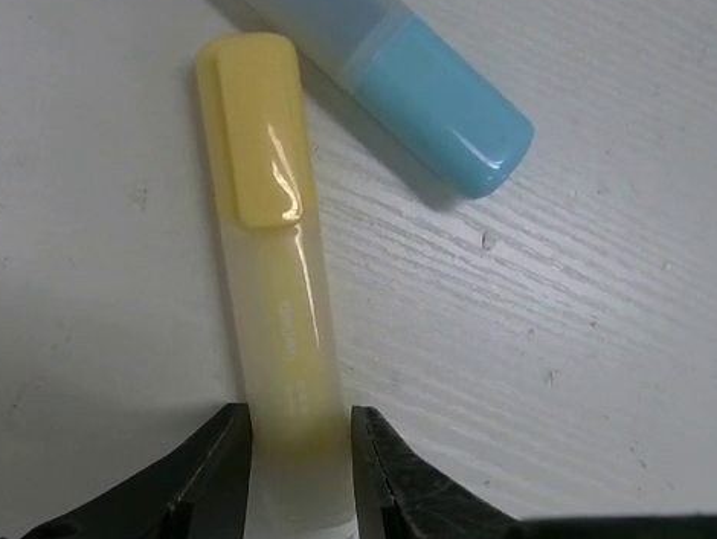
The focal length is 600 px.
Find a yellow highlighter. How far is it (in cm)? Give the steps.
Position in the image: (249, 80)
Edges: (243, 36), (313, 527)
Apparent span = √((313 − 243)² + (527 − 36)²) = 496 px
Physical span ≈ 11.8 cm
Depth = focal length × physical span ÷ apparent span = 600 × 11.8 ÷ 496 = 14.3 cm
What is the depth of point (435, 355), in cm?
15.8
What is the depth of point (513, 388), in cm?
16.2
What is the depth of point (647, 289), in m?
0.166
